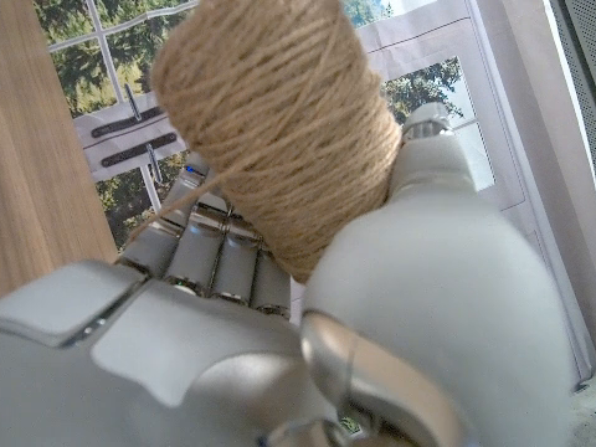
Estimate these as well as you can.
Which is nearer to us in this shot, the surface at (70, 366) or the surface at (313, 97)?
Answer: The surface at (70, 366).
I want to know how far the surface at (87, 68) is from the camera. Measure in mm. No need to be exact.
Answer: 420 mm.
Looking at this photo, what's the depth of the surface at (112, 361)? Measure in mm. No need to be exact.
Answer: 49 mm.
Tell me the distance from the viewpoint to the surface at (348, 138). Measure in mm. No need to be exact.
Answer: 81 mm.
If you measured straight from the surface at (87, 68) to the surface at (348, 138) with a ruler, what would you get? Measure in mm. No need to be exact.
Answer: 537 mm.
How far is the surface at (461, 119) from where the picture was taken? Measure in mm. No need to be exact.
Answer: 569 mm.
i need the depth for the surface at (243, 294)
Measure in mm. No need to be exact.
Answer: 95 mm.
